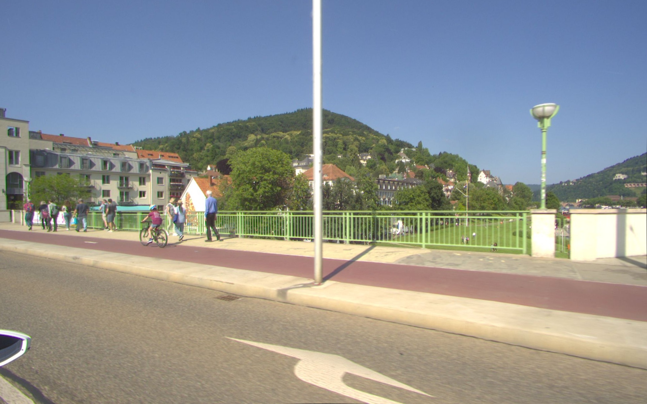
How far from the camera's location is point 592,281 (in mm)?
5601

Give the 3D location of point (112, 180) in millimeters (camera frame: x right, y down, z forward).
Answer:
(-39902, -4985, 62269)

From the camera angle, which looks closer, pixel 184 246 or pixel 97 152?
pixel 184 246

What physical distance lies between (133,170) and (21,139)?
669 inches

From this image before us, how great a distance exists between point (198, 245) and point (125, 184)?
63.2 meters

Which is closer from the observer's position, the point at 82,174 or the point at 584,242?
the point at 584,242

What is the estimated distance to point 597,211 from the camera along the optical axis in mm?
7170

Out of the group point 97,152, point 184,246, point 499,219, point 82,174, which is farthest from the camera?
point 97,152

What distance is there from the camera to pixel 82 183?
58.9 meters

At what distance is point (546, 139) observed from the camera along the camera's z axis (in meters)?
7.82

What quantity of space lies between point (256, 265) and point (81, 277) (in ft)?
12.6

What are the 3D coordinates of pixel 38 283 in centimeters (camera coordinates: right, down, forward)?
(-581, 148, 675)

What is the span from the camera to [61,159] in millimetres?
56411

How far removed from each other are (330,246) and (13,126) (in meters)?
64.5

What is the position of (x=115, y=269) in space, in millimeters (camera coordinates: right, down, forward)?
(-5225, 1478, 8274)

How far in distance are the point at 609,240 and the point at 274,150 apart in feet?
146

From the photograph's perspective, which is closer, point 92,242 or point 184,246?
point 184,246

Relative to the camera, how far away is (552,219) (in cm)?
763

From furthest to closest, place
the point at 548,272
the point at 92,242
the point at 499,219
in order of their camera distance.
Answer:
1. the point at 92,242
2. the point at 499,219
3. the point at 548,272

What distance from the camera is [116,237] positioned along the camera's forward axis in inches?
553

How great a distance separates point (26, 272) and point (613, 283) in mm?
11998

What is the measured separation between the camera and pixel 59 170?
56412 millimetres

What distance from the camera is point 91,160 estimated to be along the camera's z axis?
196 feet
